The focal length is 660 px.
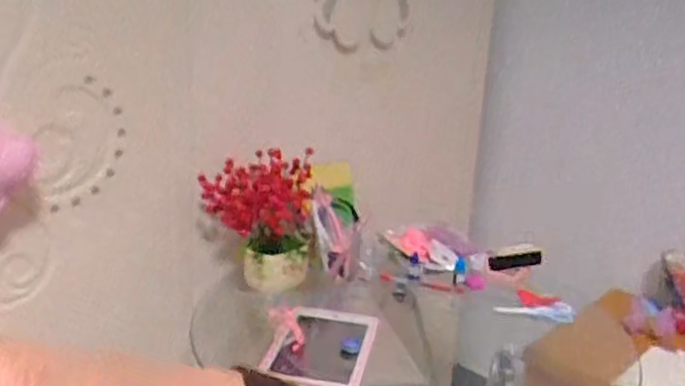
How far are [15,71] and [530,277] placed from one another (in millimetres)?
893

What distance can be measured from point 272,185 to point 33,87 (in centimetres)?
39.5

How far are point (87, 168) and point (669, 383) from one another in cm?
102.3

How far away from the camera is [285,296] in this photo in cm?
113.6

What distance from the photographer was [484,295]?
115.9cm

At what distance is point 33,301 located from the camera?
1006 millimetres

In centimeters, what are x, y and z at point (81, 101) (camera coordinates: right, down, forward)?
(-38.2, -13.4, 96.3)

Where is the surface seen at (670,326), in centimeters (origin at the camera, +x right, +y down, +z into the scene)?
(61.5, 25.1, 123.3)

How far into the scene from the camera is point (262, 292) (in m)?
1.132

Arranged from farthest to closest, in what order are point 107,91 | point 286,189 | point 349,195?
point 349,195 → point 286,189 → point 107,91

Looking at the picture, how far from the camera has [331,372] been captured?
95.1 cm

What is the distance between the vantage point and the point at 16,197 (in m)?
0.875

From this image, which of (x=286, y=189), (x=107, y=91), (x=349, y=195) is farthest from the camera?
(x=349, y=195)

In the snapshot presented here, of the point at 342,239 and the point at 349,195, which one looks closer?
the point at 342,239

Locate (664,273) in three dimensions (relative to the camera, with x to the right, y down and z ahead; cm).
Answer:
(62.9, 15.7, 128.6)

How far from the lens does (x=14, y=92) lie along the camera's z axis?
969 millimetres

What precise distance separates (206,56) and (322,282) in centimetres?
42.6

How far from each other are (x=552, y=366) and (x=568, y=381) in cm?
3.6

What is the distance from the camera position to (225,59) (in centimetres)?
106.1

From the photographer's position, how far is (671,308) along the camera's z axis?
125.1cm

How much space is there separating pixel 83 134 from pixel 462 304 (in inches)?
27.16

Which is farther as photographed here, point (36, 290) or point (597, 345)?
point (597, 345)

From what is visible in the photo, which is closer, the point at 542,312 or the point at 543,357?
the point at 542,312
